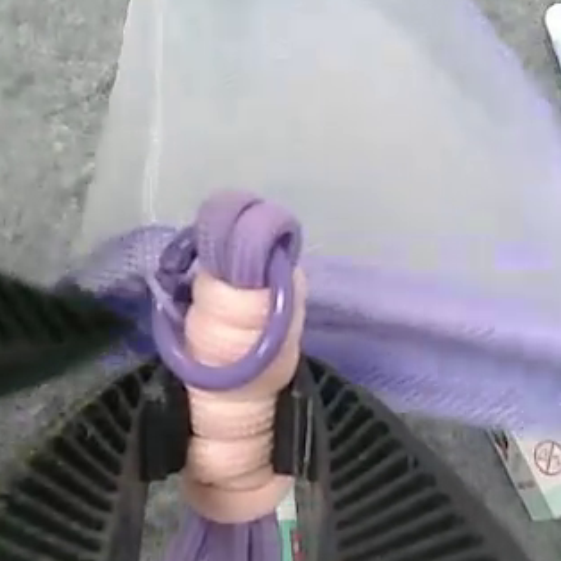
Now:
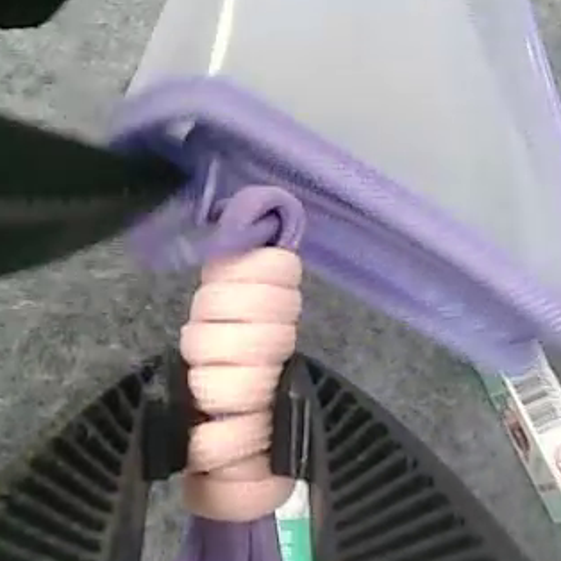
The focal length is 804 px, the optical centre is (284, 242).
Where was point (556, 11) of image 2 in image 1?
[535, 10]
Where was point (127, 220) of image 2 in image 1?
moved
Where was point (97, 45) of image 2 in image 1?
[74, 45]
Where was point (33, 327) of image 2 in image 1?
hidden
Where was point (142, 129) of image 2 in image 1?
moved
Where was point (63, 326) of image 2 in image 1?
hidden
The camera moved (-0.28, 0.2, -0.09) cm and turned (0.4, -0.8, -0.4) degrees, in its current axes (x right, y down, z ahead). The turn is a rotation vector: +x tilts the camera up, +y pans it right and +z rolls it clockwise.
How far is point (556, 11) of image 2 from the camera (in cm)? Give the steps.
Match in image 1: (535, 10)
Lens distortion: small
Without the rotation = (535, 10) rotated by (-0.4, 0.8, 0.4) degrees = (548, 17)
Shift in x = 548 - 556 = -8 px, too small to triangulate
Depth ≈ 31.8 cm
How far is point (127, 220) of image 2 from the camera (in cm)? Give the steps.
Match in image 1: it moved, so can't triangulate
Depth ≈ 13.1 cm
